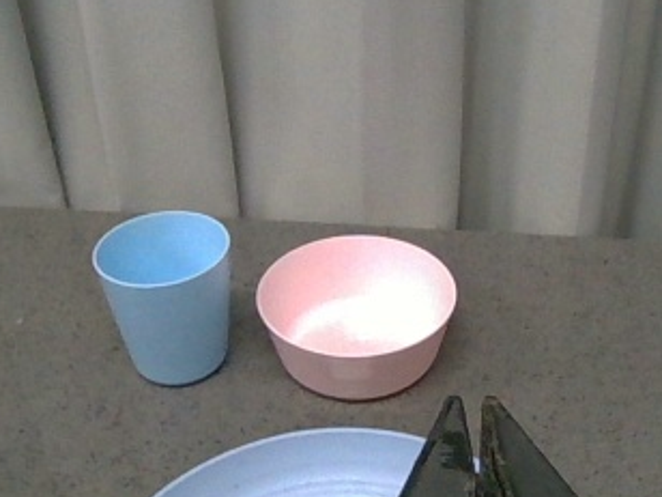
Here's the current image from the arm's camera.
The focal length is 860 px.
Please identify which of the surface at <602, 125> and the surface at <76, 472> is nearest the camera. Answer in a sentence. The surface at <76, 472> is the nearer one.
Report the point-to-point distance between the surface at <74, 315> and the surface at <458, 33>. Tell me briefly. roughly 33 cm
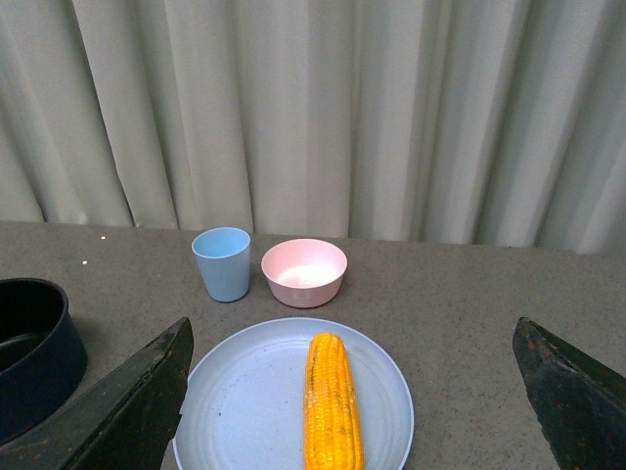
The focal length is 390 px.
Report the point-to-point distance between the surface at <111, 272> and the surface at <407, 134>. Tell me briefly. roughly 51 cm
